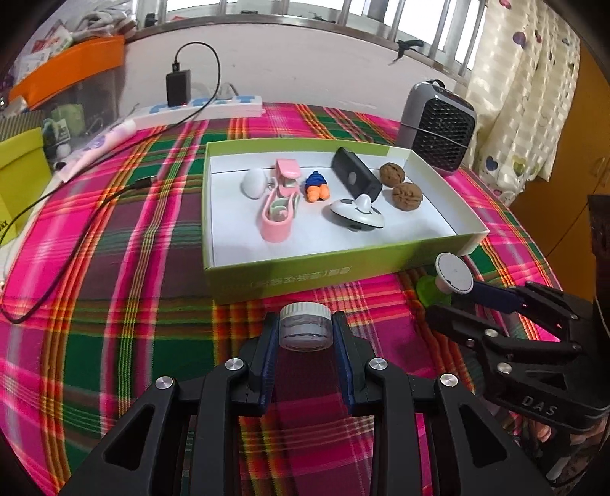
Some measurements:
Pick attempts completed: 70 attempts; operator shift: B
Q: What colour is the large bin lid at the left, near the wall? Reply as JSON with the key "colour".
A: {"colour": "orange"}
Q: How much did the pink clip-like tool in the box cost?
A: Can't tell from the photo.
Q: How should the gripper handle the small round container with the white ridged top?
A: Grip its sides gently and keep it upright.
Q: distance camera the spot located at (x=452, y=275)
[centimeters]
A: 13.2 centimeters
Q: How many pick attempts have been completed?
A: 70 attempts
